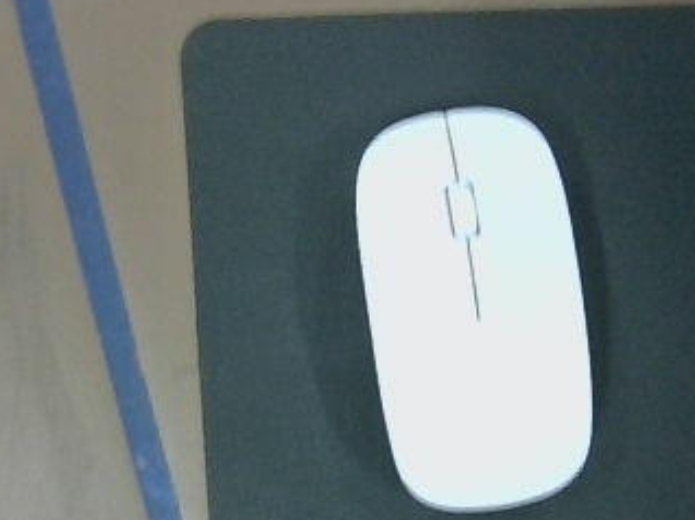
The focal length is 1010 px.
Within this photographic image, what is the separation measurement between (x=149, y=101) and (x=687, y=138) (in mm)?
152

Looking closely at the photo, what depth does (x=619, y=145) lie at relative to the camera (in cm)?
28.9

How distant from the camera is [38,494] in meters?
0.298

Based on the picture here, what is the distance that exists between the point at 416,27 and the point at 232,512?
15.0cm

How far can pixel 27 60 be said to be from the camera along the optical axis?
29.0 cm

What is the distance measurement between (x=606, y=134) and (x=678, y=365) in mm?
71

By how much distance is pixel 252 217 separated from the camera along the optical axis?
0.956ft

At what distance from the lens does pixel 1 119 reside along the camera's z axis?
29.1 cm

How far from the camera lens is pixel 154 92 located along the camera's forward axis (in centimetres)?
29.0

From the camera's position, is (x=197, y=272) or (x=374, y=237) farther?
(x=197, y=272)

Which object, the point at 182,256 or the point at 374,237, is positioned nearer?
the point at 374,237

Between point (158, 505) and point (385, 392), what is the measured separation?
0.081 m

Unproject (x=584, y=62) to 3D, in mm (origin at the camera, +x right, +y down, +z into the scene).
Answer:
(67, -55, 288)

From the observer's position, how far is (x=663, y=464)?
0.295 m

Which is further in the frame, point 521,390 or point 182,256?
point 182,256

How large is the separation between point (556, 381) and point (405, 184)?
0.067 metres

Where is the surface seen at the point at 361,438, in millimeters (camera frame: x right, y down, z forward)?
(4, 53, 295)

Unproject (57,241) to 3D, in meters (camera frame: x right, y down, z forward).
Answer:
(-0.083, -0.005, 0.293)

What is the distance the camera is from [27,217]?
0.293m

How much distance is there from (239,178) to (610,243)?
0.108 meters

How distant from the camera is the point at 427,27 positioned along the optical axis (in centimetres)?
28.8
